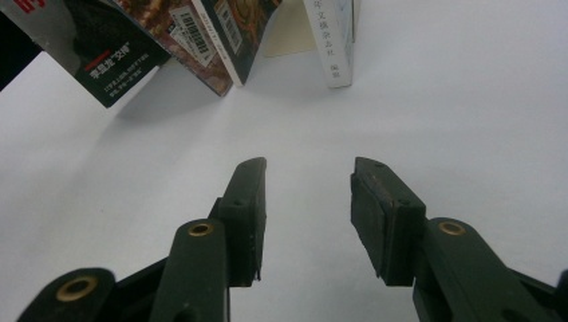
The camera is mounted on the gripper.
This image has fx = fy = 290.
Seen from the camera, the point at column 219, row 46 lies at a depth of 0.218 metres.
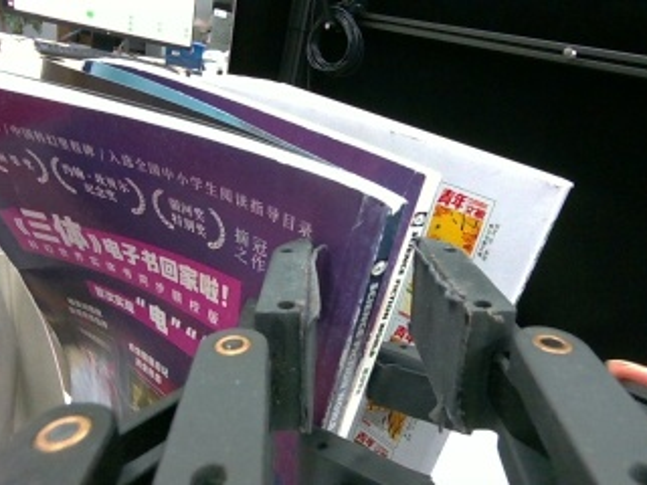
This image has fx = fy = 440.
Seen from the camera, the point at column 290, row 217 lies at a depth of 0.113 metres.
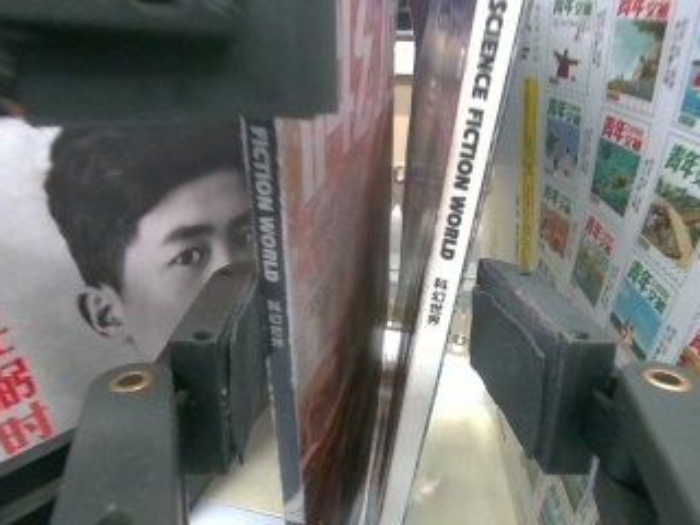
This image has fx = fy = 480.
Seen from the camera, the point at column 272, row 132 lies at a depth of 0.081 metres.
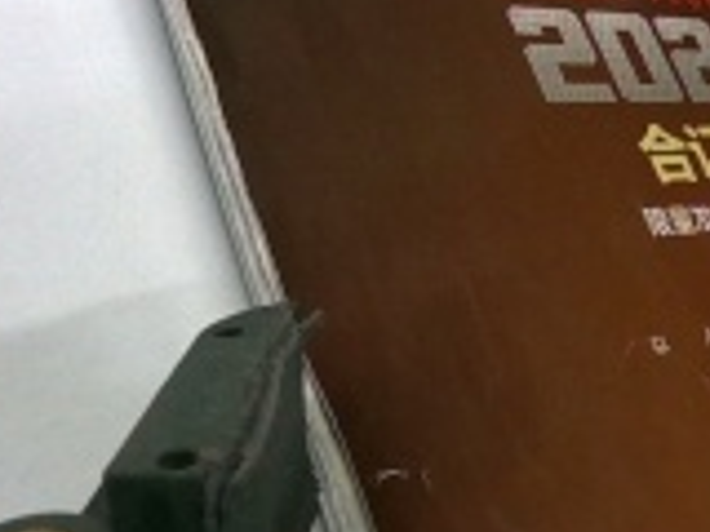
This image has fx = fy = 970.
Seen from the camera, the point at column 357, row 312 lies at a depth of 0.141 metres.
